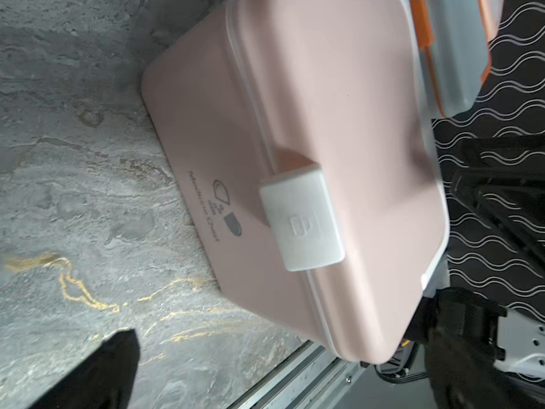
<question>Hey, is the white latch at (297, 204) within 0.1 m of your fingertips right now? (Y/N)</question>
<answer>Y.</answer>
